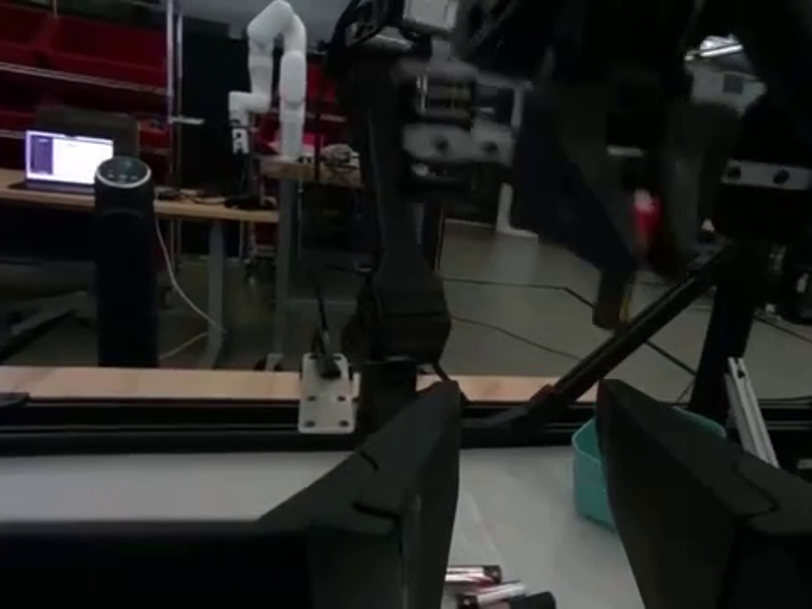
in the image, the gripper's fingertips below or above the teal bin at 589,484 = Above
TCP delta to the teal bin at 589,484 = Right 8.4 centimetres, down 23.4 centimetres, forward 27.8 centimetres
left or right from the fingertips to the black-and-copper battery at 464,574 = Left
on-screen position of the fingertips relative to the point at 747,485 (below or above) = Above
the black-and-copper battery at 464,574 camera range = 36.2 centimetres
